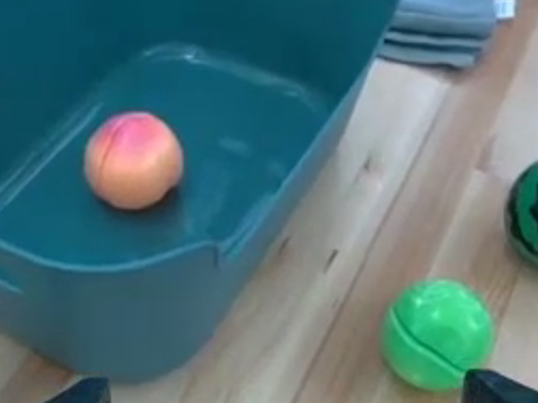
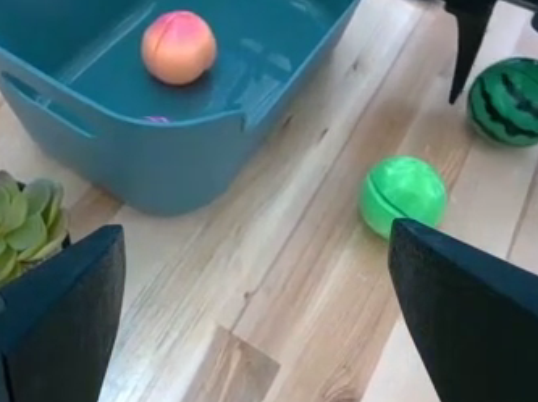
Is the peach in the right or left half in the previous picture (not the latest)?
left
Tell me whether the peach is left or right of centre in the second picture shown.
left
